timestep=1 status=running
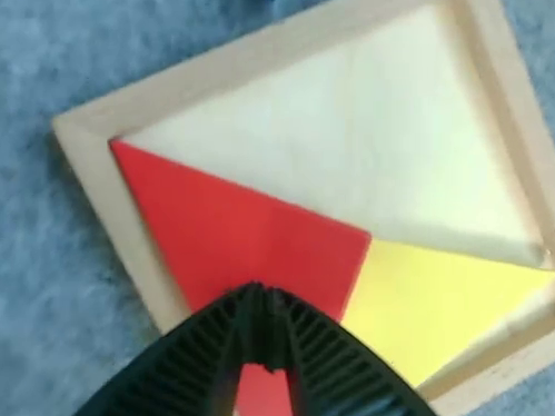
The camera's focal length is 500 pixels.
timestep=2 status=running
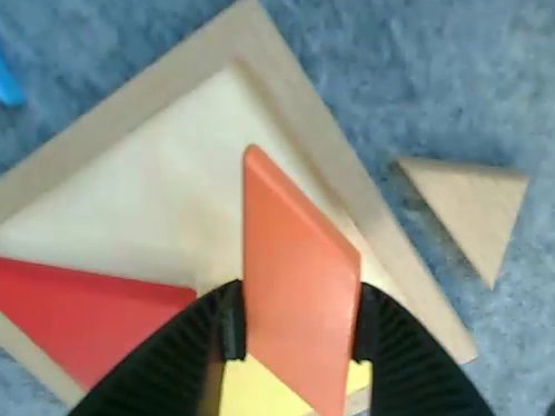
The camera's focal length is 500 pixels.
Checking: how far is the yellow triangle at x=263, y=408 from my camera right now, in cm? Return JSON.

{"result_cm": 16.0}

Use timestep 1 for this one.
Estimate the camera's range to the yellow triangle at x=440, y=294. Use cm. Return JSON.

{"result_cm": 13.8}

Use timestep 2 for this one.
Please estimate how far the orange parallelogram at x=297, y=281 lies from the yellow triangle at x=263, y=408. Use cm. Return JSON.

{"result_cm": 7.0}

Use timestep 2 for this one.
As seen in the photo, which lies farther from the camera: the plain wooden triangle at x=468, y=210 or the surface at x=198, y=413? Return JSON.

{"result": "plain wooden triangle at x=468, y=210"}

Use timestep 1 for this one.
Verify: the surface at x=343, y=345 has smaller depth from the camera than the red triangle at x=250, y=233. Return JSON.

{"result": true}

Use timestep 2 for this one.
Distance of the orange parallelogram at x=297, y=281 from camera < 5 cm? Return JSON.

{"result": false}

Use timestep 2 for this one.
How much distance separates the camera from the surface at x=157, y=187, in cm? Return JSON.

{"result_cm": 14.0}

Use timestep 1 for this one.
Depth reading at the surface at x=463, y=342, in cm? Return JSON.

{"result_cm": 14.1}

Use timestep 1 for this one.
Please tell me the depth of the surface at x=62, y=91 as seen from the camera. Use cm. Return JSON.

{"result_cm": 12.7}

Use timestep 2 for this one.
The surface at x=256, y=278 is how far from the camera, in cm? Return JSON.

{"result_cm": 11.4}

